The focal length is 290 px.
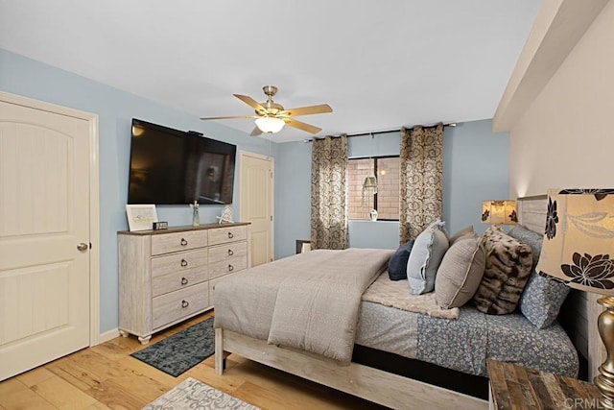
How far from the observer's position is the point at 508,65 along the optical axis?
8.20ft

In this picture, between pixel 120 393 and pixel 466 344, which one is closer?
pixel 466 344

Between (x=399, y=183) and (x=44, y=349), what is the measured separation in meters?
4.63

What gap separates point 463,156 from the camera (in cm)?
429

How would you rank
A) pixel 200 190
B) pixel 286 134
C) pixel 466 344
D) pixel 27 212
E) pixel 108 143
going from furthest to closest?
pixel 286 134, pixel 200 190, pixel 108 143, pixel 27 212, pixel 466 344

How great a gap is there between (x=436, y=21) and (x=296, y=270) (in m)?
2.03

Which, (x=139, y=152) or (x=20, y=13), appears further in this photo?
(x=139, y=152)

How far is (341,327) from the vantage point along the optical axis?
5.70 ft

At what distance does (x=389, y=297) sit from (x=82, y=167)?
9.62ft

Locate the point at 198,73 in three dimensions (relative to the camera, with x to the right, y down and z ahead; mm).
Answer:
(-1006, -1215, 2668)

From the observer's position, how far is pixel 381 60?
242 cm

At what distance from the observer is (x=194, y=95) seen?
321 cm

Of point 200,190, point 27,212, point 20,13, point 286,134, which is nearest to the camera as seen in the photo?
point 20,13

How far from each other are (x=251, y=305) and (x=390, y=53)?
2230 millimetres

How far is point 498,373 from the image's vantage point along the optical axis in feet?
4.00

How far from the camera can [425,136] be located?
14.6 ft

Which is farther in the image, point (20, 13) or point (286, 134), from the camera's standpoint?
point (286, 134)

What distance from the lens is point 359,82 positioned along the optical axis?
286cm

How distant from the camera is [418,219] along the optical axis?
4469mm

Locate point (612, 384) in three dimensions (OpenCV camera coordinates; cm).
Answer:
(95, 56, 90)

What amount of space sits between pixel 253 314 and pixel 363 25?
2139mm

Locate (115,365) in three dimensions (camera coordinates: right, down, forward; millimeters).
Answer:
(-1615, 1351, 2436)

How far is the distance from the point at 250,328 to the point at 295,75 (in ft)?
7.26
